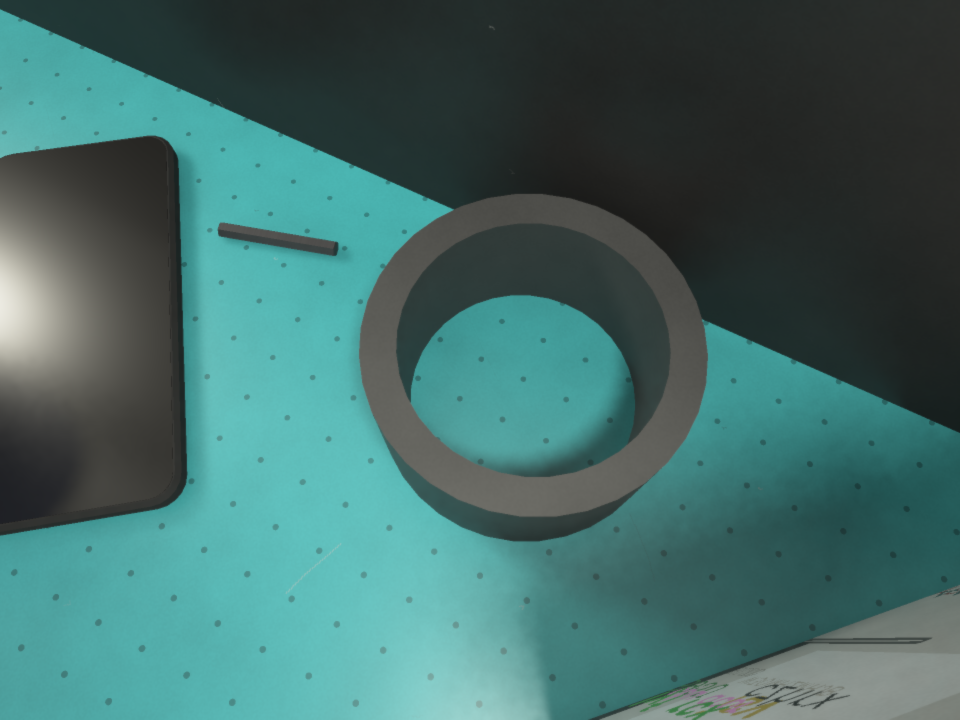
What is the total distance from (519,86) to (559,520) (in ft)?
0.385

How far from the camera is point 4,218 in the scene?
261 mm

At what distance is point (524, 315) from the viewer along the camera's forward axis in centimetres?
25.8

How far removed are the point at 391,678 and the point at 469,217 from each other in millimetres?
138

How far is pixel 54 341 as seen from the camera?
0.244 metres

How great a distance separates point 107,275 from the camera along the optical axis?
0.253m

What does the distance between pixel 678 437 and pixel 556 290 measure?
0.079 metres

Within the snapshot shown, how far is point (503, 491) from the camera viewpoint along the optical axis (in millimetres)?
187

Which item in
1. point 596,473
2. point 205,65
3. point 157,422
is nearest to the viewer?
point 596,473

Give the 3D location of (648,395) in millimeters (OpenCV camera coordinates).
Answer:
(52, 11, 224)

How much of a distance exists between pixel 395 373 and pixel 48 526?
4.92 inches

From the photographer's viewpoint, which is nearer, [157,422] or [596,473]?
[596,473]

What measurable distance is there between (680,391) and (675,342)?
1.4cm

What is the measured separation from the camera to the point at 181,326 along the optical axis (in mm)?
252

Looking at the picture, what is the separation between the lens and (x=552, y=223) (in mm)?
216

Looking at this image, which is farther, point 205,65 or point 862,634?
point 205,65

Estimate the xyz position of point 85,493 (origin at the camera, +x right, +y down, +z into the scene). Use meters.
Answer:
(-0.122, 0.041, 0.226)

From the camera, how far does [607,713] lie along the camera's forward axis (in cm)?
21.0

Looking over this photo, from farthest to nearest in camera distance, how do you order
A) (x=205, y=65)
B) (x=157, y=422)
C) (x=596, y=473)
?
(x=205, y=65)
(x=157, y=422)
(x=596, y=473)

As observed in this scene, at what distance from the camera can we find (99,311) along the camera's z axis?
0.248 metres

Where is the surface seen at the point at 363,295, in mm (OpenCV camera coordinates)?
(-42, -23, 260)

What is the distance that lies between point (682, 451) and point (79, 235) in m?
0.223
